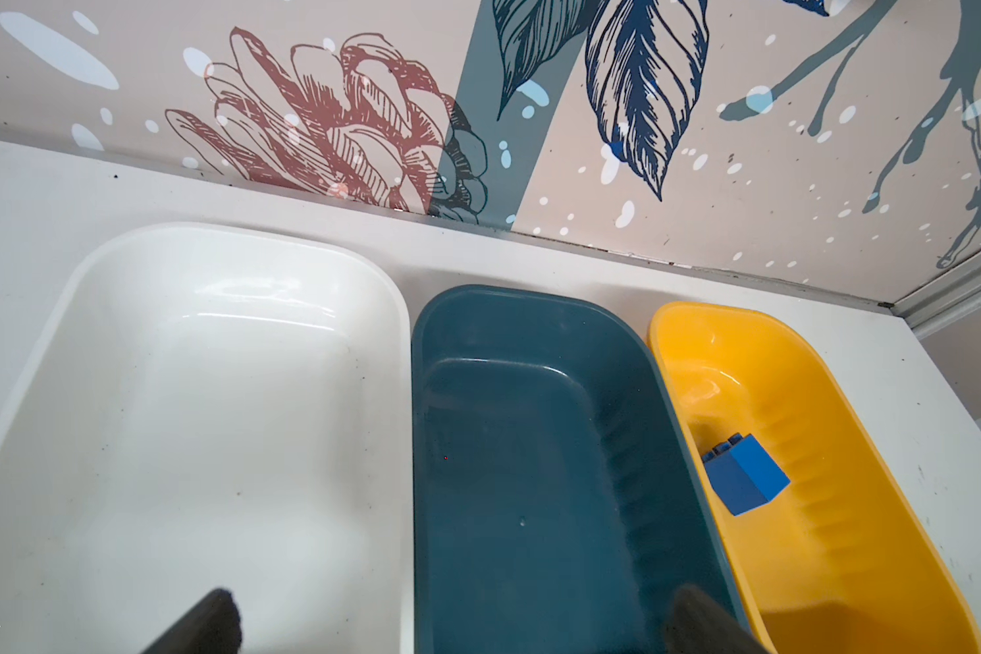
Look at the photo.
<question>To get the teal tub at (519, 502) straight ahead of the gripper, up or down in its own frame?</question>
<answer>down</answer>
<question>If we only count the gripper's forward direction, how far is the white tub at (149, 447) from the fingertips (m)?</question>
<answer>0.133 metres</answer>
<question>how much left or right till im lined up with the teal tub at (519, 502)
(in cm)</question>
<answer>right by 4.6 centimetres</answer>
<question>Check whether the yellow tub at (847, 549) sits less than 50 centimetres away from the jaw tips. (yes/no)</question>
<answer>yes</answer>
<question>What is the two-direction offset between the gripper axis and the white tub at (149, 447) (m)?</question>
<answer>left by 0.160 metres, then down by 0.062 metres</answer>
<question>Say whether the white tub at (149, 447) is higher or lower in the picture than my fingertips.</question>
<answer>higher</answer>
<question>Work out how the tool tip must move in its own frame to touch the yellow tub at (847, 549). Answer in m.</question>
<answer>right by 0.285 metres, then down by 0.171 metres, then forward by 0.159 metres</answer>
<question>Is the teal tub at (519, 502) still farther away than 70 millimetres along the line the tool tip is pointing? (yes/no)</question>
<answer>yes</answer>
